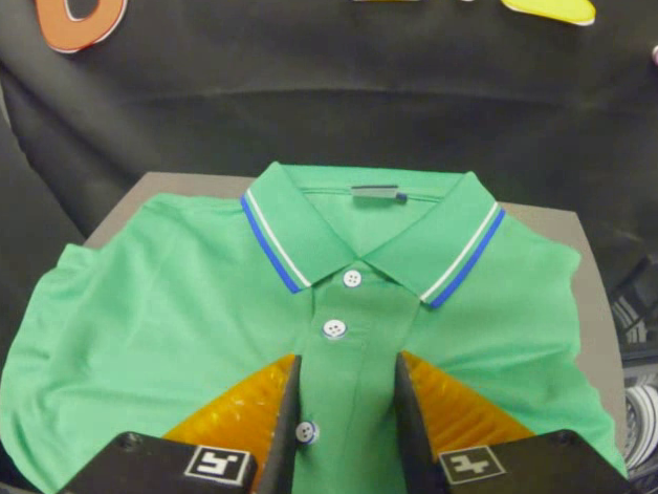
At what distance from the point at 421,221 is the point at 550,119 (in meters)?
0.47

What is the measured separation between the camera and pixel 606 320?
0.14 m

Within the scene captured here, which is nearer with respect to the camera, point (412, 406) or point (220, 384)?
point (412, 406)

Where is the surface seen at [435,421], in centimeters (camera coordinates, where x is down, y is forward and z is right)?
(6.4, 8.9, 3.2)

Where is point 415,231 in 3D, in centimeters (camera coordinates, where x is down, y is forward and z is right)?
(-1.0, 17.9, 4.7)

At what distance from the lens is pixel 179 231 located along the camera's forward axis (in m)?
0.20

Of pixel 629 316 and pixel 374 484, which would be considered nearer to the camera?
pixel 374 484

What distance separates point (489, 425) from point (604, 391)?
106 mm

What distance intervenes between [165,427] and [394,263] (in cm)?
14.4

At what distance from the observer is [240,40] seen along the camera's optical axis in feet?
1.33

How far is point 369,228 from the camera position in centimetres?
18.6

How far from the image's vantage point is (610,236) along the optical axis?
0.62m

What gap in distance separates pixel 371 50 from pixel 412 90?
0.10 metres

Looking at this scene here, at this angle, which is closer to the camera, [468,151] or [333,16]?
[333,16]

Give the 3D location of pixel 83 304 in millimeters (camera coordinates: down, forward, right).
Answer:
(41, 158, -147)

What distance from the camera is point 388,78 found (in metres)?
0.44

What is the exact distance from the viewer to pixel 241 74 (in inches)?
18.05

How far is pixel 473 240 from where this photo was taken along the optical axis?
0.17 meters

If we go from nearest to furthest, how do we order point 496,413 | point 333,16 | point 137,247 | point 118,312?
1. point 496,413
2. point 118,312
3. point 137,247
4. point 333,16

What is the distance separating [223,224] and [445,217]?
0.437ft

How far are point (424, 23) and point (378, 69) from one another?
0.359 feet

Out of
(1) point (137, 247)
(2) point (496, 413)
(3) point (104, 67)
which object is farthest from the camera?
(3) point (104, 67)

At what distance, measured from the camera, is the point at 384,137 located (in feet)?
1.74
